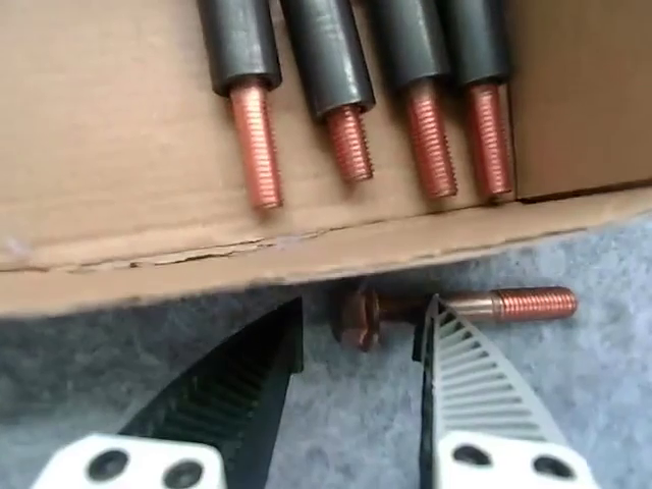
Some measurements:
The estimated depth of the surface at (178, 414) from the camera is 85 mm.
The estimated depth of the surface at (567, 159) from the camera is 107 mm.
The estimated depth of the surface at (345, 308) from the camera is 120 mm.
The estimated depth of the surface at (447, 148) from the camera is 118 mm.
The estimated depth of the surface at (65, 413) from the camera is 110 mm.
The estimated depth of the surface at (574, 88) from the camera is 103 mm.
